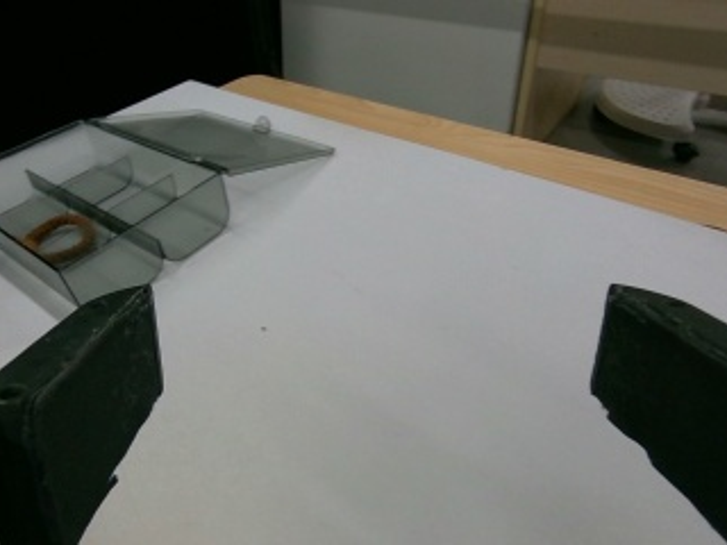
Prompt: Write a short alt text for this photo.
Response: A robot gripper reaches over a white tabletop with a clear grey divided box holding a brown ring at the left.

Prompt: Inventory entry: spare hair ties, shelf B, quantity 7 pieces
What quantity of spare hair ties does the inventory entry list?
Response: The entry lists 7 pieces.

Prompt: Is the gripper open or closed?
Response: The gripper is open, with its two dark fingers spread wide apart.

Prompt: The point @ (x=92, y=205) vs the surface at (x=387, y=55): is the first one farther from the camera? (yes/no)
Response: no

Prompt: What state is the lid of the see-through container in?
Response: Swung open

